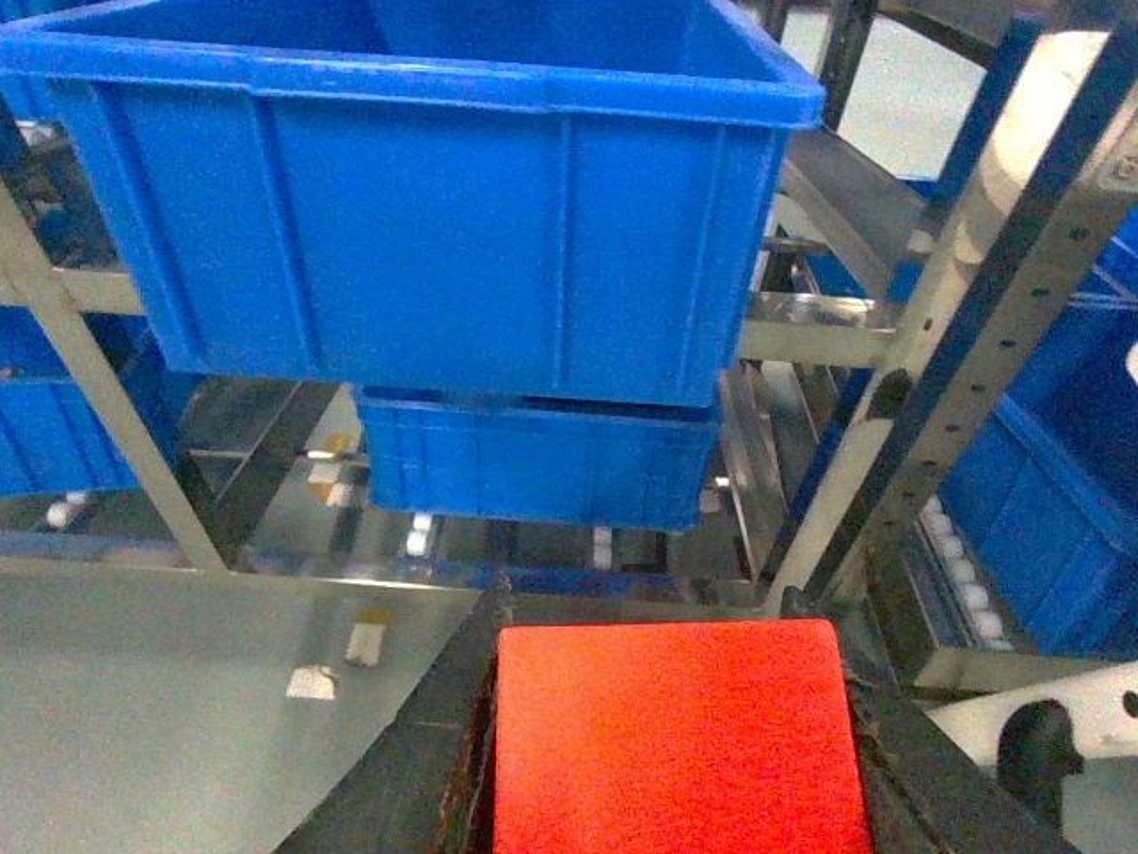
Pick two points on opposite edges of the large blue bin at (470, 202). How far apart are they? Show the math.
Real size ≈ 31.7 cm
Edges: (100, 202), (767, 202)
Size in the image = 767 − 100 = 667 px
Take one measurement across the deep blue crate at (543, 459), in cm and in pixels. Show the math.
Real size ≈ 39.4 cm
Edges: (369, 450), (702, 469)
Size in the image = √((702 − 369)² + (469 − 450)²) = 334 px
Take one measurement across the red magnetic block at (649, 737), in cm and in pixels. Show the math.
Real size ≈ 3.6 cm
Edges: (496, 737), (850, 737)
Size in the image = 850 − 496 = 354 px
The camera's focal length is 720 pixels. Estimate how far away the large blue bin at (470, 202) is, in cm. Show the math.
Distance = focal length × real size ÷ size in the image = 720 × 31.7 ÷ 667 = 34.2 cm
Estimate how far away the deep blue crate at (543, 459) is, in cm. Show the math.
Distance = focal length × real size ÷ size in the image = 720 × 39.4 ÷ 334 = 84.9 cm
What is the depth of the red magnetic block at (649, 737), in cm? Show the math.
Distance = focal length × real size ÷ size in the image = 720 × 3.6 ÷ 354 = 7.3 cm
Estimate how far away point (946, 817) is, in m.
0.06
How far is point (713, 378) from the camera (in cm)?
39.0
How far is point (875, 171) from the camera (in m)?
0.79
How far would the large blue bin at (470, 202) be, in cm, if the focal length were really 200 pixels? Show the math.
Distance = focal length × real size ÷ size in the image = 200 × 31.7 ÷ 667 = 9.5 cm
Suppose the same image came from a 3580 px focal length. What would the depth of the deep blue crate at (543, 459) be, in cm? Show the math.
Distance = focal length × real size ÷ size in the image = 3580 × 39.4 ÷ 334 = 422.3 cm
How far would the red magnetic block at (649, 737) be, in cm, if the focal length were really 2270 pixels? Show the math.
Distance = focal length × real size ÷ size in the image = 2270 × 3.6 ÷ 354 = 23.1 cm
